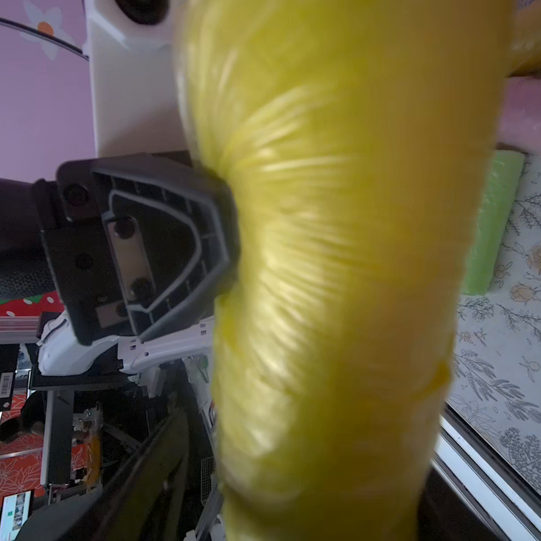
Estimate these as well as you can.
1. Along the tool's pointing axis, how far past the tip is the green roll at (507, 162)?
The green roll at (507, 162) is 24.2 centimeters ahead.
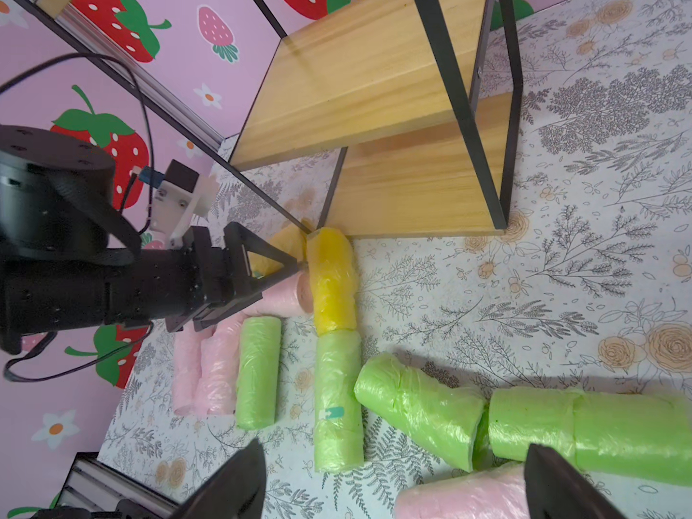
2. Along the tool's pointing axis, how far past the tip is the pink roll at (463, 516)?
The pink roll at (463, 516) is 9.4 centimeters ahead.
